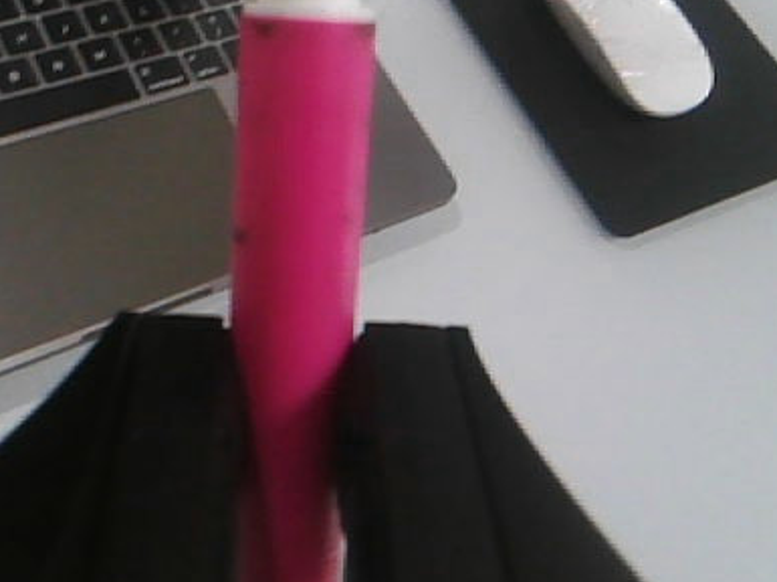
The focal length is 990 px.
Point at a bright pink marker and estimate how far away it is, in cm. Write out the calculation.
Position in the image: (309, 27)
Edge pixels: (232, 330), (353, 335)
Size in pixels = sqrt((353 - 232)**2 + (335 - 330)**2) = 121 px
True size ~ 1.3 cm
Distance from the camera = focal length * true size / size in pixels = 990 * 1.3 / 121 = 10.6 cm
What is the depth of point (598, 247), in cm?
45.1
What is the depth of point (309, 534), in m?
0.112
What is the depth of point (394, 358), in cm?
10.5
